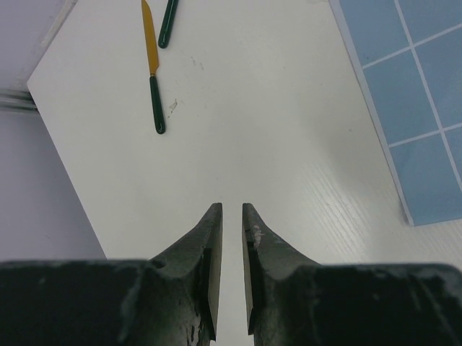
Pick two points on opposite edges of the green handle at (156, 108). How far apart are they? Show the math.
True span: about 8.4 cm
Edges: (151, 76), (161, 133)
Span in the image = sqrt((161 - 151)^2 + (133 - 76)^2) = 58 px
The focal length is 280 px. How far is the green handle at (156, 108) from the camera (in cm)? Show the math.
Depth = focal length * true span / span in the image = 280 * 8.4 / 58 = 40.6 cm
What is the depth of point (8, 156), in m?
0.502
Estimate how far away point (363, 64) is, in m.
0.278
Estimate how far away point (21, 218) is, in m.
0.465
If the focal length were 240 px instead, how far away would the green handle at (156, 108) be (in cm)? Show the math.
Depth = focal length * true span / span in the image = 240 * 8.4 / 58 = 34.8 cm
